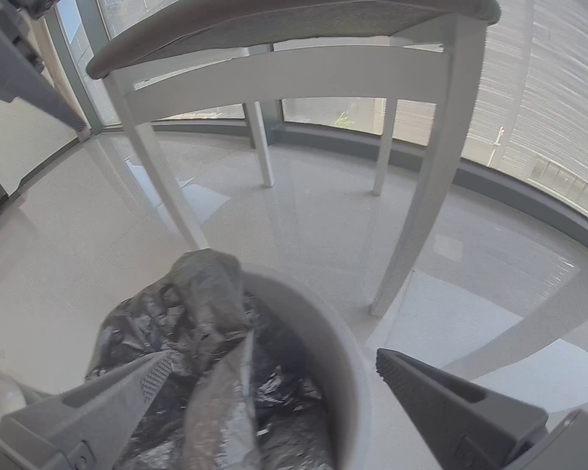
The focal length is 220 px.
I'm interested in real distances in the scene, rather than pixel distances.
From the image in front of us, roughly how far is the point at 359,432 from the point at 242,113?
121.3cm

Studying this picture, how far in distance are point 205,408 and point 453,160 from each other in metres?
0.252

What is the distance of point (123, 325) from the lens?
0.155 metres

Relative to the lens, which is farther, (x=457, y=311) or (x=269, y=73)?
(x=457, y=311)

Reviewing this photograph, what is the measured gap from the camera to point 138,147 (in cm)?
22.8

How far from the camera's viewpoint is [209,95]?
0.168 meters

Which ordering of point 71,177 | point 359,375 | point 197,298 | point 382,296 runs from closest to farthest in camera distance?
point 359,375 → point 197,298 → point 382,296 → point 71,177

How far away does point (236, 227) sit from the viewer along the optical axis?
578 mm

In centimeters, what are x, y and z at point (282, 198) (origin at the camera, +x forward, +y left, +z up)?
(64.3, 3.5, 10.8)

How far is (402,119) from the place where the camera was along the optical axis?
67.3 cm

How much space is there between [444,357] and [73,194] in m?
1.748

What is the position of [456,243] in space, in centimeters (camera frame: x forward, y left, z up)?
(47.4, -39.7, -1.7)

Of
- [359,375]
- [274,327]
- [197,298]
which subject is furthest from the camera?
[274,327]

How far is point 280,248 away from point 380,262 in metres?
0.226

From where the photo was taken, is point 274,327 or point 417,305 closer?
point 274,327

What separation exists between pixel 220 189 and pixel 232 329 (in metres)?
0.663

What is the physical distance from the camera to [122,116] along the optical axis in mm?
195

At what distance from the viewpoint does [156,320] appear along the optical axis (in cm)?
17.5

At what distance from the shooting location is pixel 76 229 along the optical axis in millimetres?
673

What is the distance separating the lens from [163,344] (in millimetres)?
173

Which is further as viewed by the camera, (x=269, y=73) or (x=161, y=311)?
(x=161, y=311)

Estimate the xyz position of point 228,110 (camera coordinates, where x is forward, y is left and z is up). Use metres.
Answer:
(1.066, 0.344, 0.676)

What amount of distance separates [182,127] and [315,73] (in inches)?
55.29
